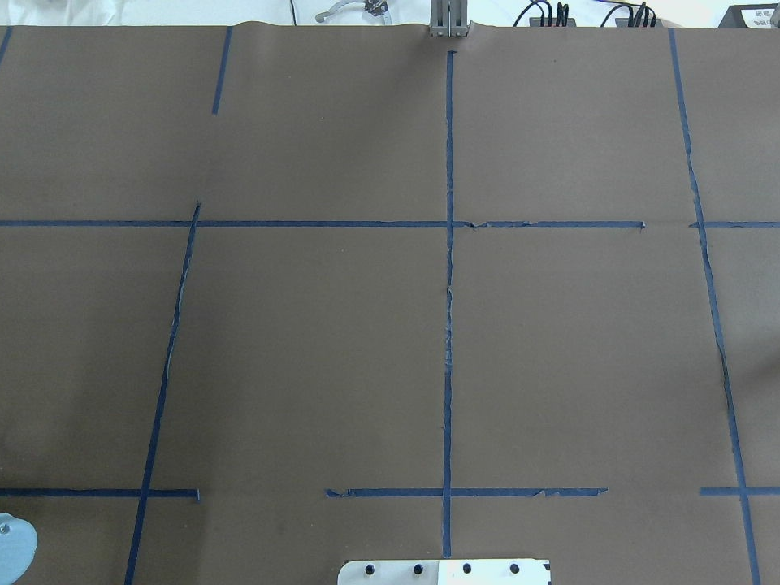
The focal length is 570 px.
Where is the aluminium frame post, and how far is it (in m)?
(448, 17), 0.986 m
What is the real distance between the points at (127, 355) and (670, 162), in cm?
89.3
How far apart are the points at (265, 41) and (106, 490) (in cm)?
77.1
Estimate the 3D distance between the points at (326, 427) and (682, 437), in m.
0.493
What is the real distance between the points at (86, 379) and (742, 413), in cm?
92.4
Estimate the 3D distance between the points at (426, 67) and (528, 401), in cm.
61.3
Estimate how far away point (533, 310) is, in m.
0.850
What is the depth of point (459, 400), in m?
0.800
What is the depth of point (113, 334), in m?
0.830
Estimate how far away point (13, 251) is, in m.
0.875
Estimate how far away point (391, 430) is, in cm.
78.7
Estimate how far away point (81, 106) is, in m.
0.974
